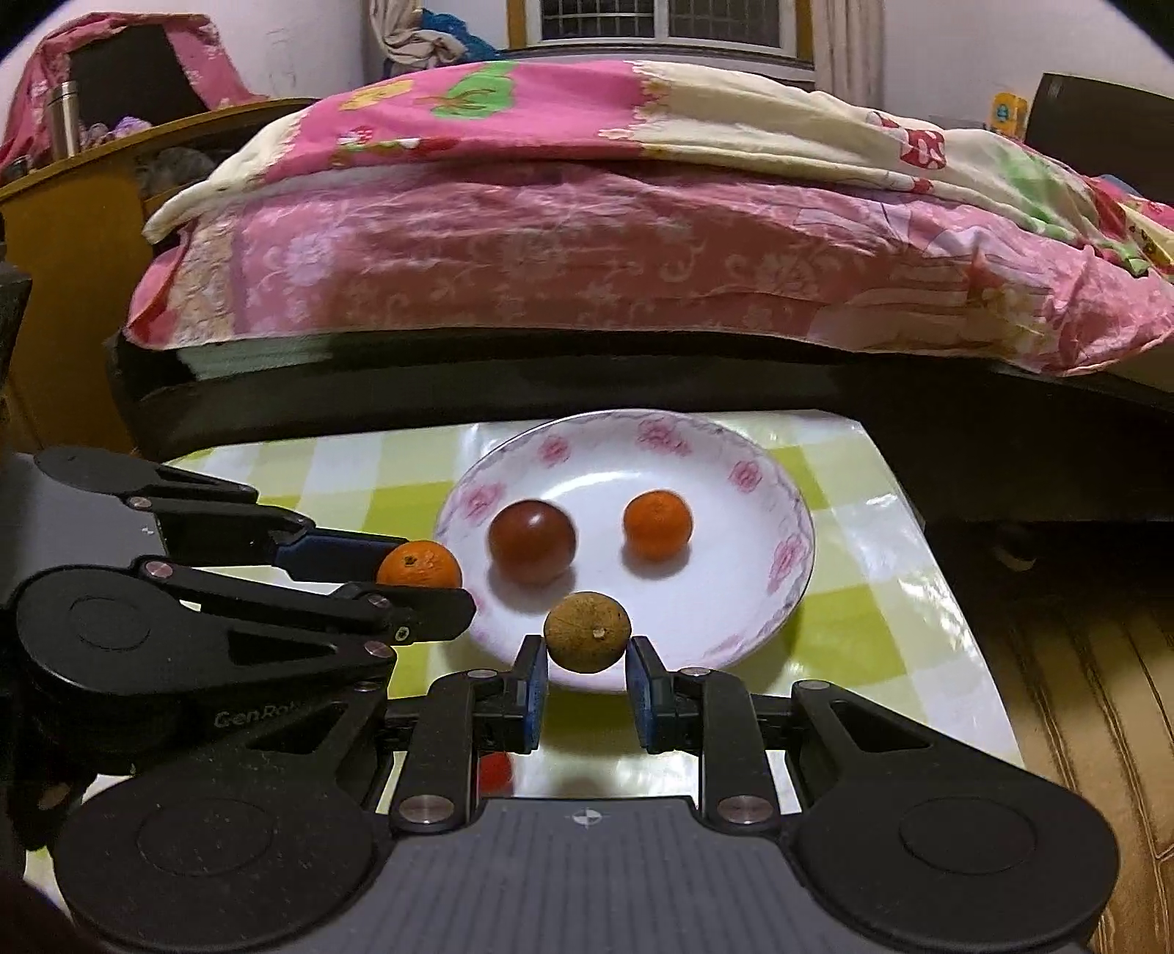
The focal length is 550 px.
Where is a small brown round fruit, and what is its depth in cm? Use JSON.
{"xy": [588, 627], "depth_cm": 14.5}
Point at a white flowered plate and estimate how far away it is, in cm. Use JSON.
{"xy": [706, 607], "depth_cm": 24.6}
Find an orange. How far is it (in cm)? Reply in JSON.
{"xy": [422, 561], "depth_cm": 17.6}
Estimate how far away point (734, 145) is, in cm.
29.7
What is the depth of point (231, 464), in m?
0.352
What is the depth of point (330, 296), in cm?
32.3
